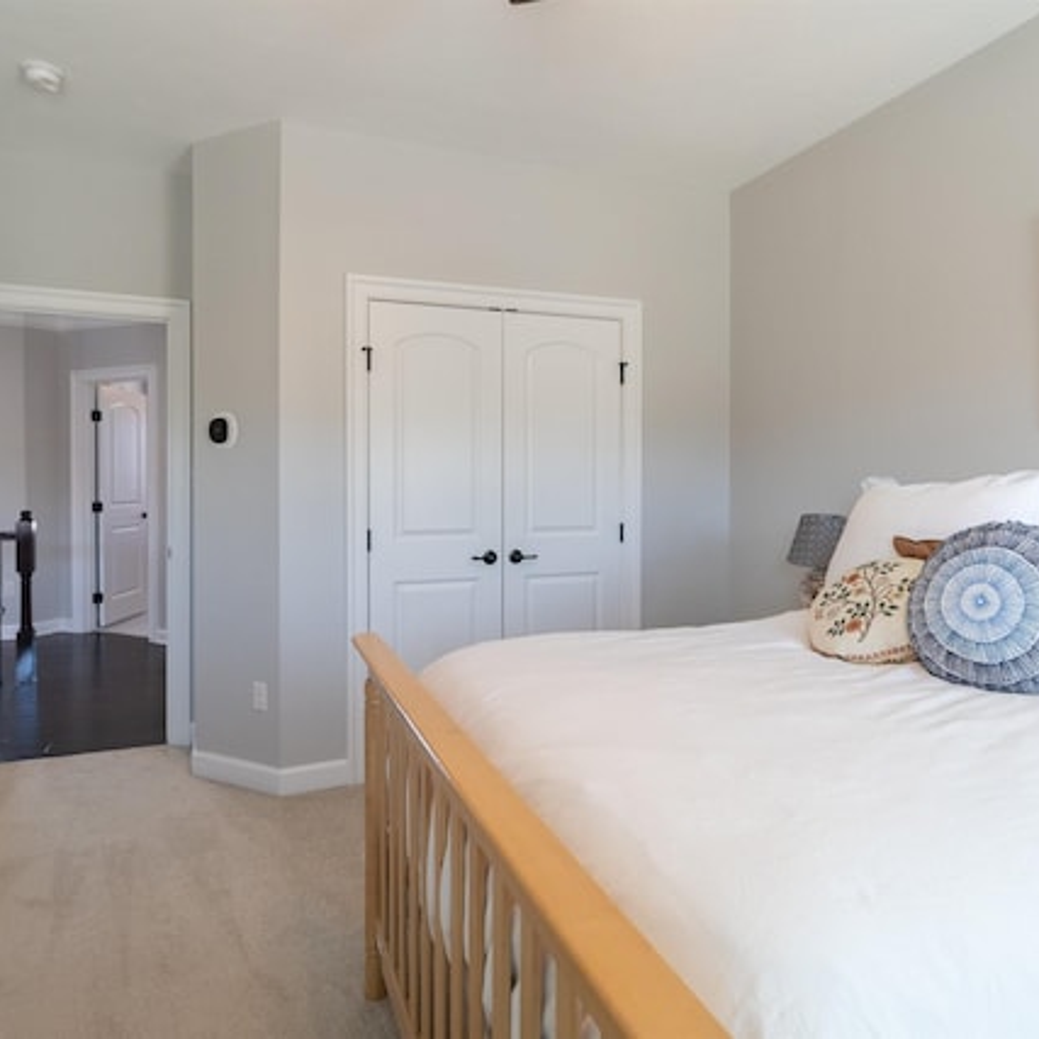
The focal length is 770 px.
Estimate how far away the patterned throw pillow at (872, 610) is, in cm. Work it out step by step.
Endpoints: (806, 619), (908, 618)
Actual span ≈ 23.0 cm
Apparent span = sqrt((908 - 806)^2 + (619 - 618)^2) = 102 px
Distance = focal length * actual span / apparent span = 770 * 23.0 / 102 = 173.6 cm
